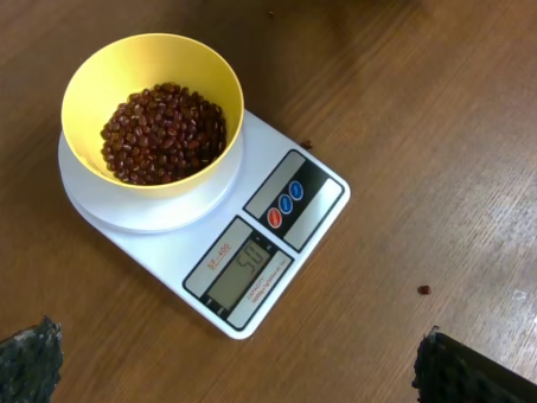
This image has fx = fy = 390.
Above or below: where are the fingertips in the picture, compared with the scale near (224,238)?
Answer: In the picture, the fingertips are below the scale near (224,238).
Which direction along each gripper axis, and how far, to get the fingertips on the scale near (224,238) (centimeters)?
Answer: Measured from the fingertips in the gripper's frame, the scale near (224,238) lies 1.5 centimeters to the left, 7.2 centimeters down and 18.2 centimeters forward.
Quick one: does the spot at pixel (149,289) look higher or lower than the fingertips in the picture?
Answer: In the picture, the spot at pixel (149,289) appears higher than the fingertips.
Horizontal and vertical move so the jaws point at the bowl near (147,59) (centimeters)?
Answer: Roughly 7.2 centimeters to the left and 5.0 centimeters up.
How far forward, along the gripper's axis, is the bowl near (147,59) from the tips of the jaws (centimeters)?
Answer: 23.8 centimeters in the pointing direction.
